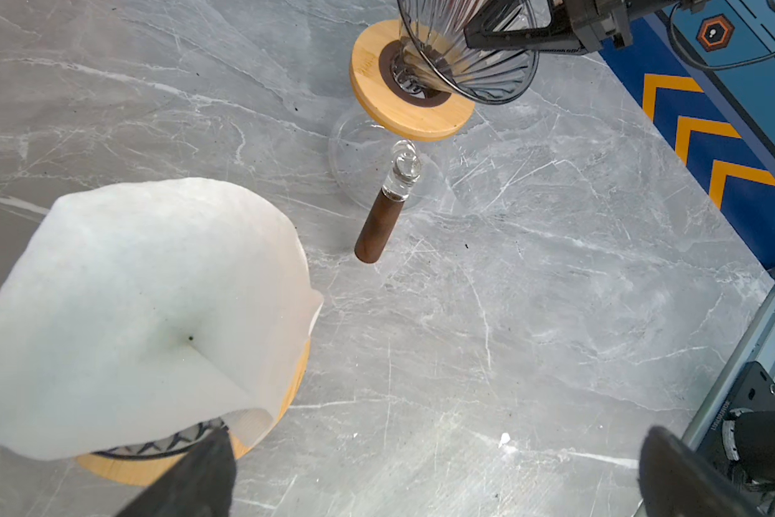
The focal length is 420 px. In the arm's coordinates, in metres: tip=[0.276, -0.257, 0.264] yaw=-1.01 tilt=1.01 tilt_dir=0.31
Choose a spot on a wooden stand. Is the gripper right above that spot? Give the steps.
Wooden stand: pixel (116, 472)
Going straight down, the gripper lands at: (306, 457)
Error right in the image ≈ -0.092 m
Error up in the image ≈ -0.005 m
Image right, in the arm's axes = (cos(yaw), sin(yaw)) = (cos(-1.01), sin(-1.01)) = (0.532, -0.847)
Image up, in the arm's axes = (-sin(yaw), cos(yaw)) = (0.847, 0.532)
Move = error right × image right + error up × image up = -0.092 × (0.532, -0.847) + (-0.005) × (0.847, 0.532) = (-0.053, 0.075) m
Target = tip + move = (0.276, -0.257) + (-0.053, 0.075) = (0.223, -0.182) m
Length of the move = √((-0.053)² + 0.075²) = 0.092 m
Lined up (within 0.02 m)? 0.092 ≥ 0.02, so no
